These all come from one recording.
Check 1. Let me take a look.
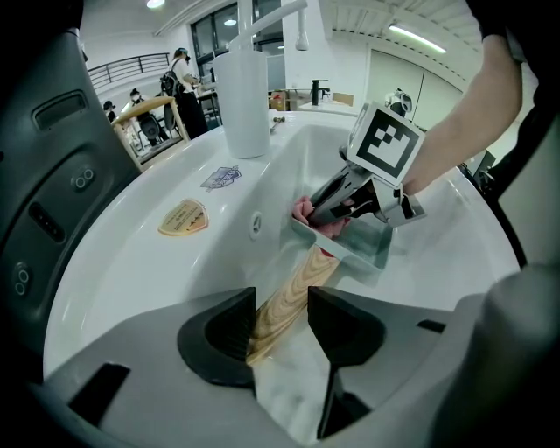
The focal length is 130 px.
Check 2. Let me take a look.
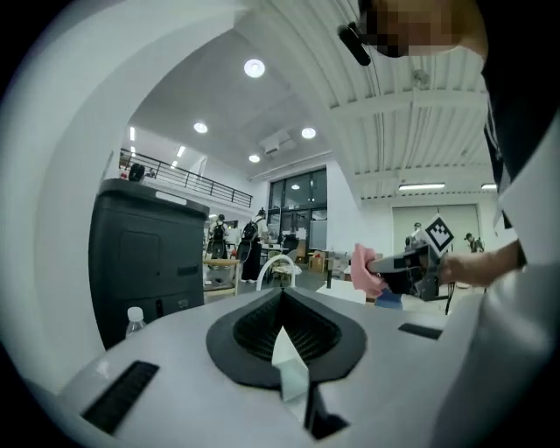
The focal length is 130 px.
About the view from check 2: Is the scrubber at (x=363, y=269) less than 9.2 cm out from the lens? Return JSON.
{"value": false}
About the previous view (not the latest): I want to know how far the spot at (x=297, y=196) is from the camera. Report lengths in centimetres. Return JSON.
{"value_cm": 26.7}
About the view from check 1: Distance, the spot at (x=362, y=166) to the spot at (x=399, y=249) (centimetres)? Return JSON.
{"value_cm": 20.8}
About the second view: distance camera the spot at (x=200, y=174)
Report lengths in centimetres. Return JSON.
{"value_cm": 595.5}
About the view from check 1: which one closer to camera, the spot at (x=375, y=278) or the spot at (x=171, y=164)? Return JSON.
{"value": "spot at (x=171, y=164)"}
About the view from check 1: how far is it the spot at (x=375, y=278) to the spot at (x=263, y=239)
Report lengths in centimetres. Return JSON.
{"value_cm": 18.9}
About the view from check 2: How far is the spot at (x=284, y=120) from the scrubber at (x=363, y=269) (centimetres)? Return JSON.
{"value_cm": 495.1}
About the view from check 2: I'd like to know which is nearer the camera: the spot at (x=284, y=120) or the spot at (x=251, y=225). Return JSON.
{"value": "spot at (x=251, y=225)"}
